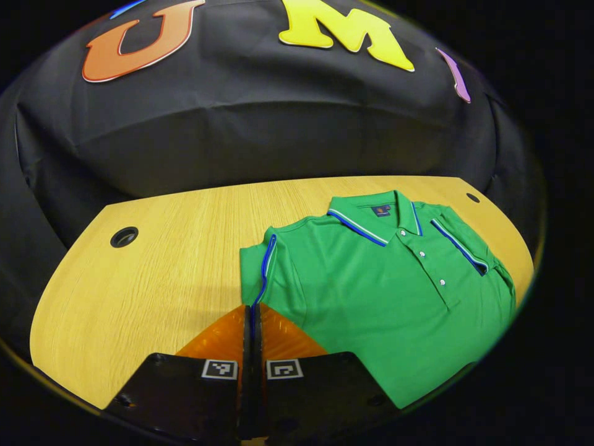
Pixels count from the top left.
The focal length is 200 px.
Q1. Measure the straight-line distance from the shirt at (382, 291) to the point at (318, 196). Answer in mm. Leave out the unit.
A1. 203

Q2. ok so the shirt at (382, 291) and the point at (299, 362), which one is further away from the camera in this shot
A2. shirt at (382, 291)

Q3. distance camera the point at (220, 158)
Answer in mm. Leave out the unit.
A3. 326

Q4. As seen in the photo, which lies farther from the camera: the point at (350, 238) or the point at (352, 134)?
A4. point at (352, 134)

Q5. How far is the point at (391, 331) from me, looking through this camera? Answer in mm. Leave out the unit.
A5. 141

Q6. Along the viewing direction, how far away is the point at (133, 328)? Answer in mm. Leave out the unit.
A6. 109

